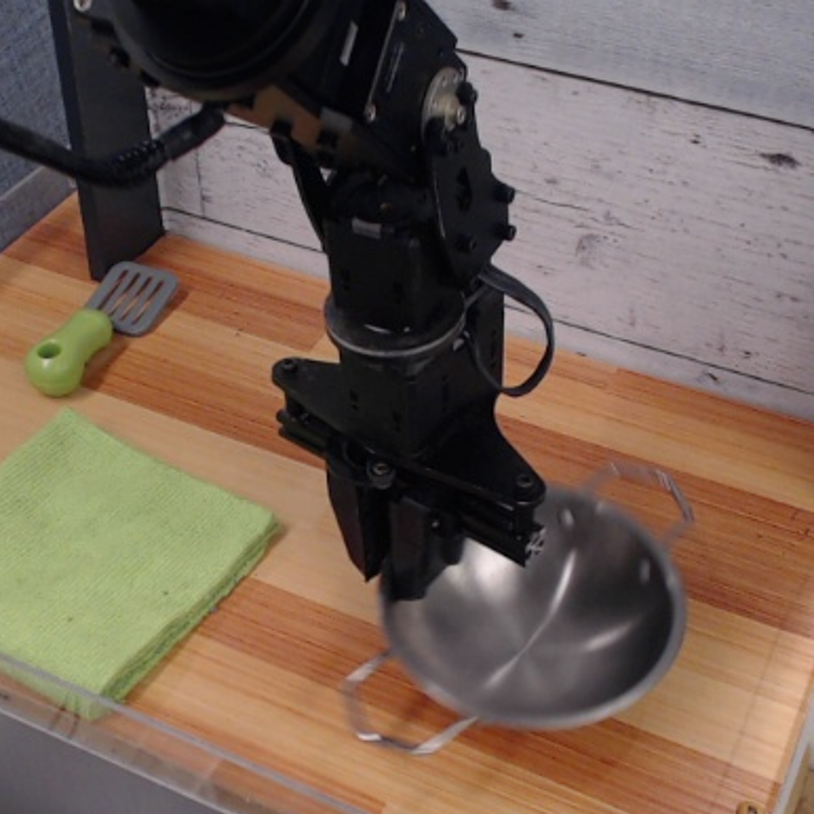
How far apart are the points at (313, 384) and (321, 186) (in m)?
0.080
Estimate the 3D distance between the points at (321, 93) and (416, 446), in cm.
13.3
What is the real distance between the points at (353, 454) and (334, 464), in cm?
0.7
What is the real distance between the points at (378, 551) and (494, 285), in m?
0.109
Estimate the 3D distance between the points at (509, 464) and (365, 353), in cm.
5.8
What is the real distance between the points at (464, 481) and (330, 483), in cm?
5.7
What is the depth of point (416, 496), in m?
0.391
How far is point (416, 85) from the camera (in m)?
0.289
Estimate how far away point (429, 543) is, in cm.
39.7
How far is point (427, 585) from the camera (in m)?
0.417
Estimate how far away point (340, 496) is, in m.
0.415
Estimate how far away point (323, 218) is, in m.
0.337
